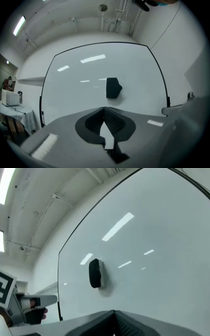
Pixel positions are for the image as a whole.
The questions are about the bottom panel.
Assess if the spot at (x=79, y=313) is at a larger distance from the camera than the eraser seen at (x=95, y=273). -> yes
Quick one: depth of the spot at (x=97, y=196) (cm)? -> around 133.1 cm
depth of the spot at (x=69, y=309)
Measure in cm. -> around 50.3 cm
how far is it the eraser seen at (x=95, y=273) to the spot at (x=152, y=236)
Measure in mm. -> around 229 mm
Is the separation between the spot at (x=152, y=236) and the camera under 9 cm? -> no
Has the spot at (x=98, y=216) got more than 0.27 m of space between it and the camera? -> yes
